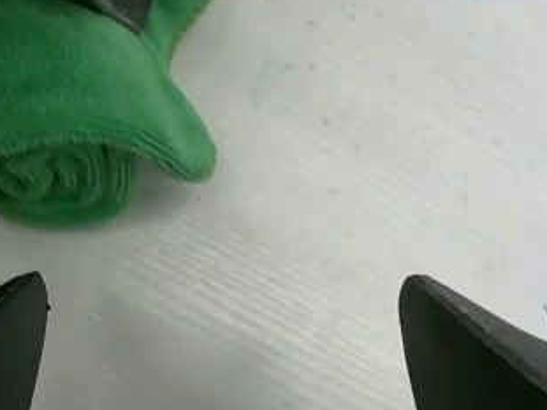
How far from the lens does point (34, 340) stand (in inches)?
5.42

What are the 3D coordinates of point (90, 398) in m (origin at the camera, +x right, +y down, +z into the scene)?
(-0.053, 0.055, 0.195)

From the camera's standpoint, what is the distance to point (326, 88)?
239 mm

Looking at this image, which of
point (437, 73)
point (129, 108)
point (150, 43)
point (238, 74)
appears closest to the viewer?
point (129, 108)

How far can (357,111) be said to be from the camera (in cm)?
24.0

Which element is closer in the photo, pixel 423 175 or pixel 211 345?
pixel 211 345

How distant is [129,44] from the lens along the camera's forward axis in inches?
6.28

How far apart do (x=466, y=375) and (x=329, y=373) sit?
4.24 inches

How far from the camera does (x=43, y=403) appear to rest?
7.51 inches

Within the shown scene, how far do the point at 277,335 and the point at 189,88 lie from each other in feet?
0.28

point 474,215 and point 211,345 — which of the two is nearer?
point 211,345

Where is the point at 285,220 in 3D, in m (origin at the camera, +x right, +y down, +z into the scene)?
(0.004, 0.005, 0.224)

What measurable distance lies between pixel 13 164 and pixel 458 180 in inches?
5.88

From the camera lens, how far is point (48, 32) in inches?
5.61

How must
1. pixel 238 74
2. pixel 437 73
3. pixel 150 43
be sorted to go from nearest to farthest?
1. pixel 150 43
2. pixel 238 74
3. pixel 437 73

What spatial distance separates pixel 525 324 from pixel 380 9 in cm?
12.1

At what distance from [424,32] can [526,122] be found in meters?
0.05

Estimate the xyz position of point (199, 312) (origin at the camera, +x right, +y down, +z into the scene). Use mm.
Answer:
(-23, 33, 209)

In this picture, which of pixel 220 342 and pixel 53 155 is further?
pixel 220 342

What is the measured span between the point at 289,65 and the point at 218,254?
0.230 feet

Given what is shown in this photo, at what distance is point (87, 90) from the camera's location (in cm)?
14.6

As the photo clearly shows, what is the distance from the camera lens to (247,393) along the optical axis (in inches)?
8.14

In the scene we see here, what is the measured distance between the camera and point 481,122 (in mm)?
252
